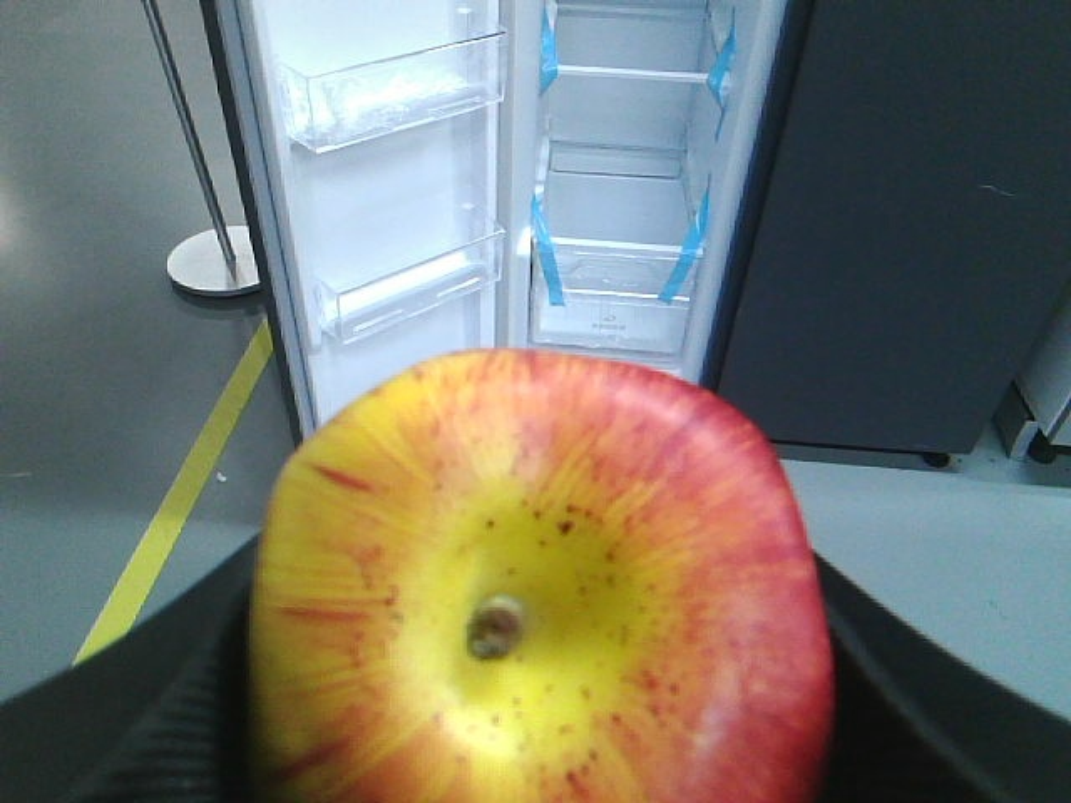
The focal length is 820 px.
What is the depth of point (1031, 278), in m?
1.266
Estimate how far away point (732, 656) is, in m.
0.082
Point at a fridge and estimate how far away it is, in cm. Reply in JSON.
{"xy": [474, 174], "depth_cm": 117.5}
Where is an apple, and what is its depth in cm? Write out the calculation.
Location: (538, 581)
Edges: (255, 576), (815, 576)
Size in the image = 815 - 255 = 560 px
Physical size ≈ 6.0 cm
Depth = focal length × physical size / size in the image = 820 × 6.0 / 560 = 8.8 cm
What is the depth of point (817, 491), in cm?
149.8
